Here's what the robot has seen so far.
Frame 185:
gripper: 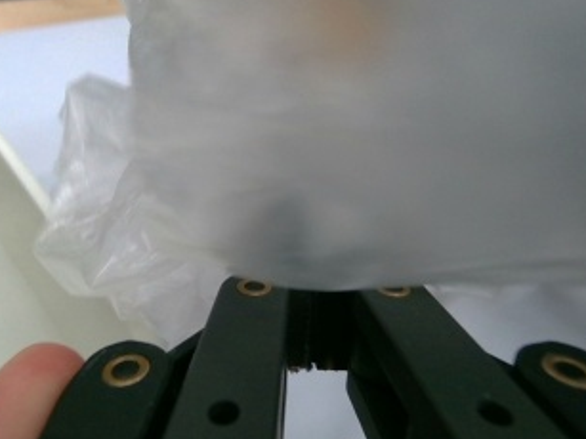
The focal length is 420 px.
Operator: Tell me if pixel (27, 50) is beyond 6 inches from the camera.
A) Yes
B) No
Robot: A
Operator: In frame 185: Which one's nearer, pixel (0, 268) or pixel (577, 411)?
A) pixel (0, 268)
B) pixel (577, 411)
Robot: B
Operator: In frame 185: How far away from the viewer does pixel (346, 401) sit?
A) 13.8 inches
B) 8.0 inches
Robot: B
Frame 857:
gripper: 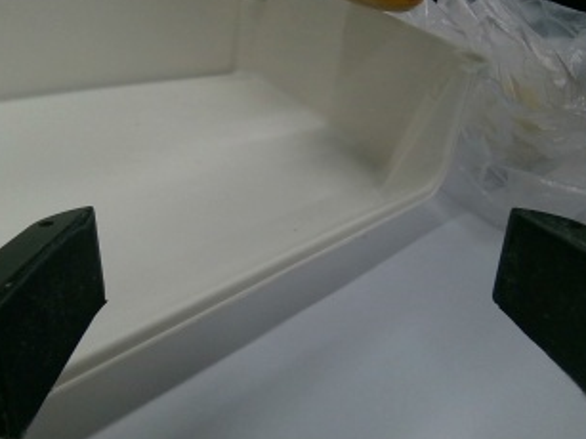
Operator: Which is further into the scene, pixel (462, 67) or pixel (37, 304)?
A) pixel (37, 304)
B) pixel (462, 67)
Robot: B
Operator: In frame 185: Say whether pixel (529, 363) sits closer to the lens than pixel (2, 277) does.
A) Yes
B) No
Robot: A
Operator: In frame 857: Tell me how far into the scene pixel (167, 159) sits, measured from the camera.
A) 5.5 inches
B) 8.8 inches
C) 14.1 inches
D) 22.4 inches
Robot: B
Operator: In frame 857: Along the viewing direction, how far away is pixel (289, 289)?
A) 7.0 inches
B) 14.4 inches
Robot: A
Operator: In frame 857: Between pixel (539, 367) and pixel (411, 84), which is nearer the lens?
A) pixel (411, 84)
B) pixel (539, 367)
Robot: B
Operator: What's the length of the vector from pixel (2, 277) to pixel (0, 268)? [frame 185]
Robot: 0.2 inches
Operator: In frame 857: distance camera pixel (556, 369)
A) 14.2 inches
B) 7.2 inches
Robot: B
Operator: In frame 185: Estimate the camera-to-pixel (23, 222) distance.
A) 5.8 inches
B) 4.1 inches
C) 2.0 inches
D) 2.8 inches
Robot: A
